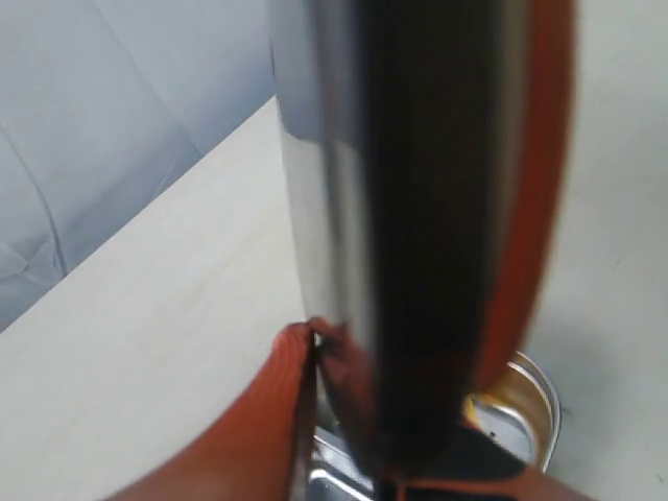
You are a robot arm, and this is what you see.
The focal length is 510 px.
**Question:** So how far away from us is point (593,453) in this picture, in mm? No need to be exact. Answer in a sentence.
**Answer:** Point (593,453) lies at roughly 295 millimetres from the camera.

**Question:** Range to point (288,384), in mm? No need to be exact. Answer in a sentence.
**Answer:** The range from the camera to point (288,384) is 88 millimetres.

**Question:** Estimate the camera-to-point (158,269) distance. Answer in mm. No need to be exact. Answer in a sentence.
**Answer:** Point (158,269) has a depth from the camera of 513 millimetres.

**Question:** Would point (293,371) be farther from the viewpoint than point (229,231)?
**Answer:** No

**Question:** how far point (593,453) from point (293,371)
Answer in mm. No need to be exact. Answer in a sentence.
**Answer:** The vector from point (593,453) to point (293,371) has a length of 276 millimetres.

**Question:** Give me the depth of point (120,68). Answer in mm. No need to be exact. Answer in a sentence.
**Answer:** Measured from the camera, point (120,68) is 571 millimetres away.

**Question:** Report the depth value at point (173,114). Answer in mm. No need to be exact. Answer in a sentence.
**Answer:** The camera is separated from point (173,114) by 636 millimetres.

